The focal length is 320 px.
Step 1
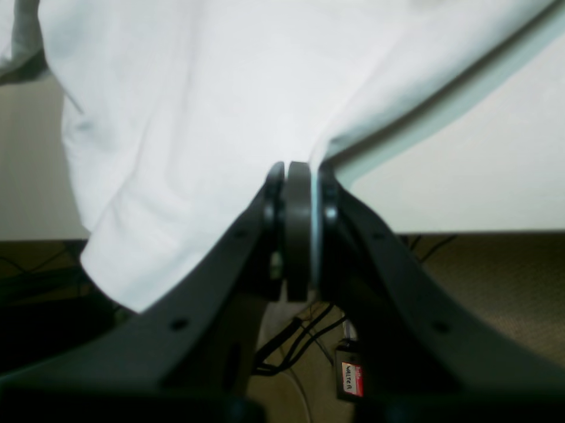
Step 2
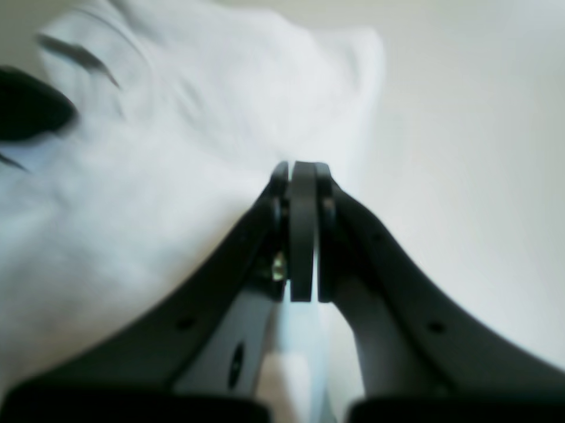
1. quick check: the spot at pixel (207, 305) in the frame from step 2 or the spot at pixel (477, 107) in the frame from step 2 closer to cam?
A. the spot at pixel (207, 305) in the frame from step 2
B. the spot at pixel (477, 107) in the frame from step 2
A. the spot at pixel (207, 305) in the frame from step 2
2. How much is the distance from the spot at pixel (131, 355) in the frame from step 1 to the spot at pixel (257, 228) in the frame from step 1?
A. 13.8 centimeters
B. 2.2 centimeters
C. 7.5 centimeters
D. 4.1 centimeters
D. 4.1 centimeters
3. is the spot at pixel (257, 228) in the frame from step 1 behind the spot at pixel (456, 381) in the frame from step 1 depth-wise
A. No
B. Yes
B. Yes
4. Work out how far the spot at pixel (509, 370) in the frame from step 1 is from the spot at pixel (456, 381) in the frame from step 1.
0.9 centimeters
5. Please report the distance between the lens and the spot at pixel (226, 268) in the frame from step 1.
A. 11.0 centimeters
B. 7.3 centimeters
B. 7.3 centimeters
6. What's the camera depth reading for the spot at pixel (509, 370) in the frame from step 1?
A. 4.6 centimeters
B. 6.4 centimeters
A. 4.6 centimeters
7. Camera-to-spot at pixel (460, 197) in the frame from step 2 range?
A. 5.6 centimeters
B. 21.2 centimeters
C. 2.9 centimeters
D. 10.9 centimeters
B. 21.2 centimeters
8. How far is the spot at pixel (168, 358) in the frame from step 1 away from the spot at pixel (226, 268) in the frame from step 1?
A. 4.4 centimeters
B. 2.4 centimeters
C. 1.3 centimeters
B. 2.4 centimeters
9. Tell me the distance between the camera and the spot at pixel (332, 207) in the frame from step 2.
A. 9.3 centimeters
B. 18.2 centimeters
A. 9.3 centimeters
